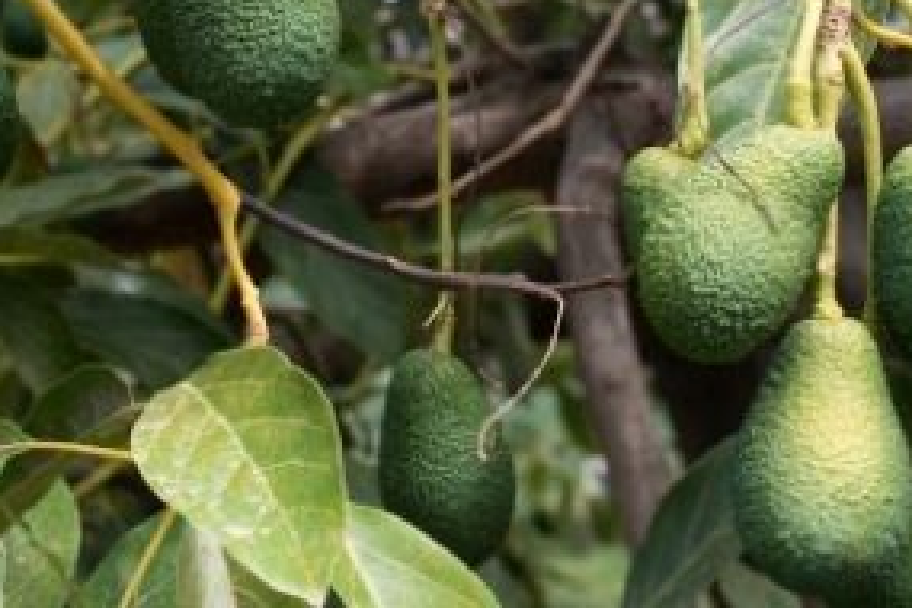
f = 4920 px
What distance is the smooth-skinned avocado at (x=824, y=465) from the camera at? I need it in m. 1.68 metres.
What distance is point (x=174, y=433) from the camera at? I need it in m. 1.77 metres.
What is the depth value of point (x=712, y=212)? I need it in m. 1.67 metres.
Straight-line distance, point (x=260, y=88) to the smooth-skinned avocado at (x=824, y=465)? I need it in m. 0.24 metres.
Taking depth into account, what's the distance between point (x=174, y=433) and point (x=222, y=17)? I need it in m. 0.15 metres.
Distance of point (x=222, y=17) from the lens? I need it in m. 1.74 metres.
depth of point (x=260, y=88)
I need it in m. 1.74 metres.
